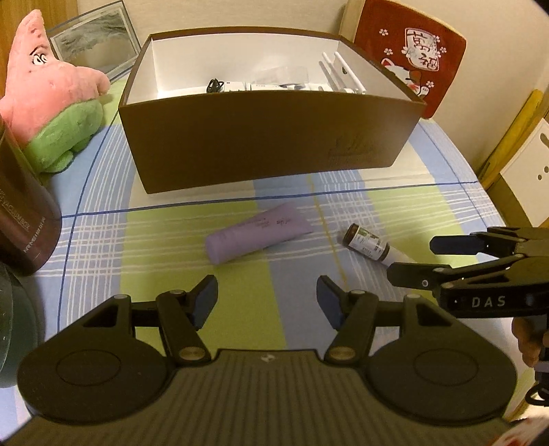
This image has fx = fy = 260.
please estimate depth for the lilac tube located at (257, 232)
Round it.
0.24 meters.
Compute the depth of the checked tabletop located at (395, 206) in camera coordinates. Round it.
0.30 meters.
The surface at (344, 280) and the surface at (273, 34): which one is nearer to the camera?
The surface at (344, 280).
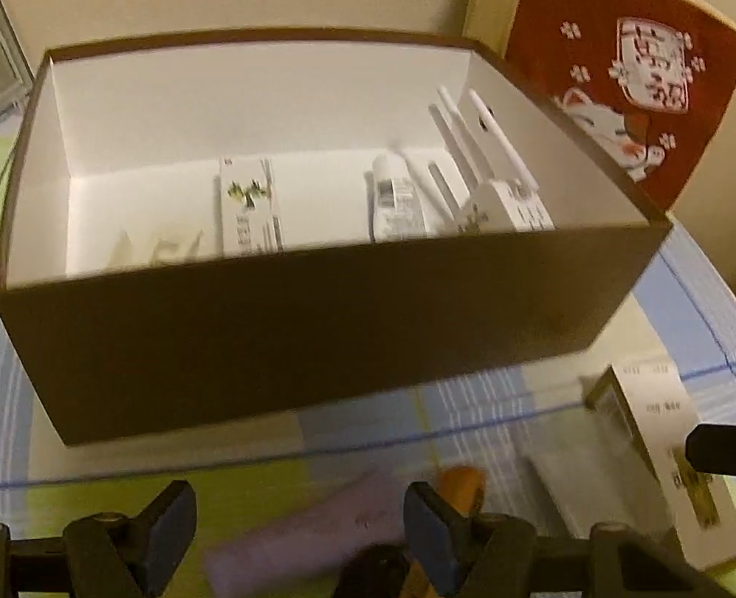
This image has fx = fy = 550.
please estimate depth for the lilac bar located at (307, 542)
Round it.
0.22 meters.
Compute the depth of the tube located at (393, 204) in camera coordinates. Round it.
0.40 meters.
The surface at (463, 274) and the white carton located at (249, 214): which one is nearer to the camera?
The surface at (463, 274).
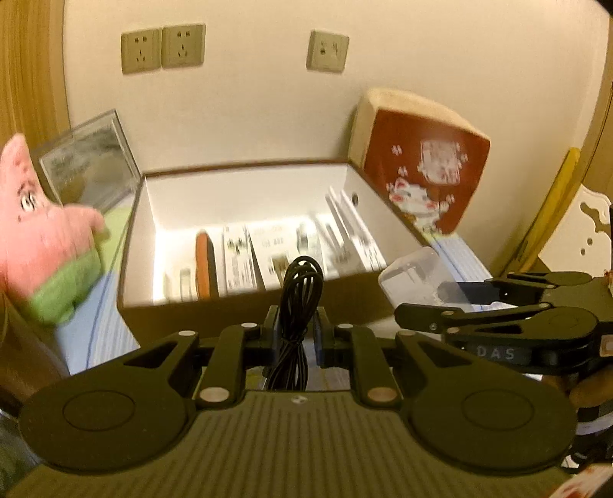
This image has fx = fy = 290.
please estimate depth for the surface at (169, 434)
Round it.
0.04 meters.
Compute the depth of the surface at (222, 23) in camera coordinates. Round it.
0.41 meters.
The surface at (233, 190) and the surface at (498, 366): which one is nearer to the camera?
The surface at (498, 366).
